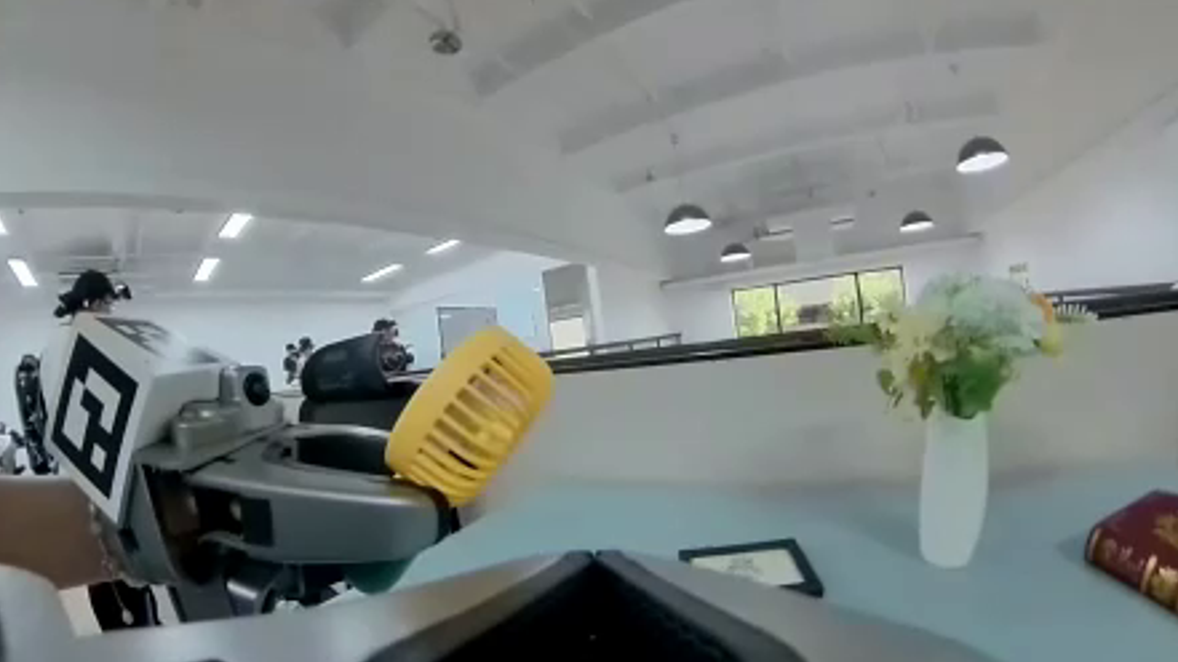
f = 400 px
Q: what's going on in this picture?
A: a gripper with a black and white marker on it is next to a yellow slotted object, with a vase of flowers, a frame and a dark red book on a light blue surface in a big white room.
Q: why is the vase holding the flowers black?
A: the vase isn't black, it's white.
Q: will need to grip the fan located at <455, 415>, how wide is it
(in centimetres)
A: 4.2 centimeters, roughly.
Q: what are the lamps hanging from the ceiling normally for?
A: they're for lighting up the room.
